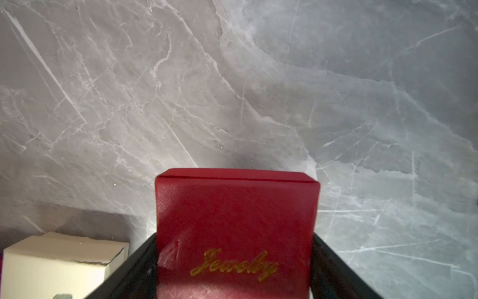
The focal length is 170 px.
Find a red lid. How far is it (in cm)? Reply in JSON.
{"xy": [236, 207], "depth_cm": 8.4}
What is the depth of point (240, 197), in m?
0.084
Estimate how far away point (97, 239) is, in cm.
17.3
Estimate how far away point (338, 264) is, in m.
0.069
